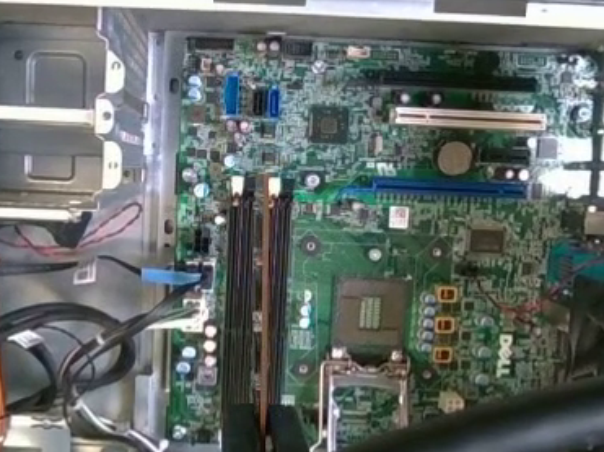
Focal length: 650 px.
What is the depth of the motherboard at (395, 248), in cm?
39.1
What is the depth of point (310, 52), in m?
0.367
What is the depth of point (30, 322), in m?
0.336
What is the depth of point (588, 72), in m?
0.373
